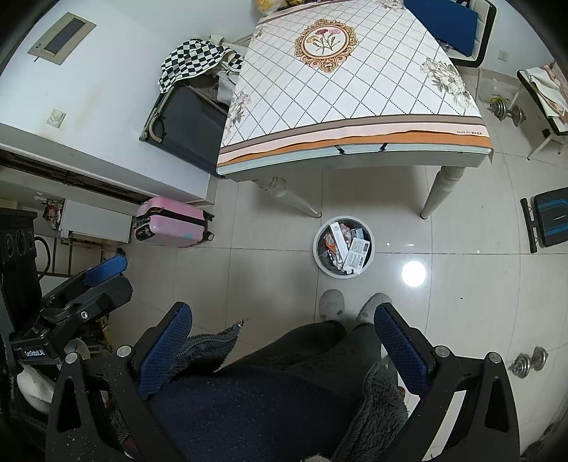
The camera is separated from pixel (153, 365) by 7.0 cm.
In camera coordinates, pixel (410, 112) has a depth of 34.1 cm.
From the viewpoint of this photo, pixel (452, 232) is 83.0 cm away.
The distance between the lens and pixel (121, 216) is 193.3 cm.
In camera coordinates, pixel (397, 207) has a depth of 97.9 cm.
